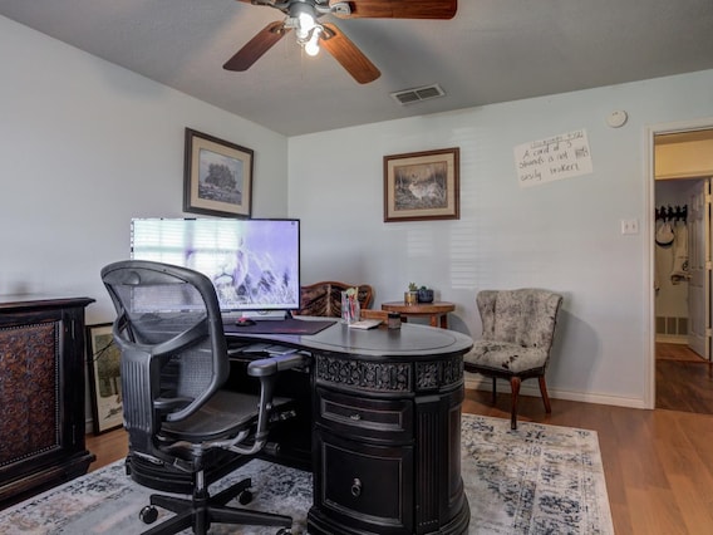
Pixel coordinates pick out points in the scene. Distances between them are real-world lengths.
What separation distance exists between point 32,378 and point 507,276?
3199 millimetres

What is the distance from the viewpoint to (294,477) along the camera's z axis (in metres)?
2.15

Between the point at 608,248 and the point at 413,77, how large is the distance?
6.44ft

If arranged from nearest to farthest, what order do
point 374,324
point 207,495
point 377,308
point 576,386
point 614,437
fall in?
1. point 207,495
2. point 374,324
3. point 614,437
4. point 576,386
5. point 377,308

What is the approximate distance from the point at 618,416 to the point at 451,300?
4.94 feet

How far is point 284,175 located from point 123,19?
7.23 feet

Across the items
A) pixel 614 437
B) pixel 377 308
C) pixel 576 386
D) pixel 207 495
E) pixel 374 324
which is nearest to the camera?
pixel 207 495

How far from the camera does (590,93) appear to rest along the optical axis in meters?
3.17

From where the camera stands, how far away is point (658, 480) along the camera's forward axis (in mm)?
2012

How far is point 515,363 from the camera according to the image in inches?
107

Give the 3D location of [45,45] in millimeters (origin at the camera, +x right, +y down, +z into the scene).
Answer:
(-1850, -1322, 2551)

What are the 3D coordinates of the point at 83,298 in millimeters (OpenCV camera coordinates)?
(-1442, 163, 2256)

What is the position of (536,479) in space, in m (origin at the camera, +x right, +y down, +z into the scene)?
(0.90, 1.06, 2.05)

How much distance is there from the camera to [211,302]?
1.40 m

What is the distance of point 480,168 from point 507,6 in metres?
1.54

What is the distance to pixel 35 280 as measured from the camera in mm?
2523

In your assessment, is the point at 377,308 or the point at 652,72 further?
the point at 377,308

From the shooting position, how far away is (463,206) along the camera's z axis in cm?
365

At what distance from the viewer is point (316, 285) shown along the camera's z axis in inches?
154

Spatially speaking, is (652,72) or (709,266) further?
(709,266)

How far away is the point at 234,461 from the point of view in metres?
2.26

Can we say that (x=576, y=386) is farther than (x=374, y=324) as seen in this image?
Yes

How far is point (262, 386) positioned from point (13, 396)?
1.35m
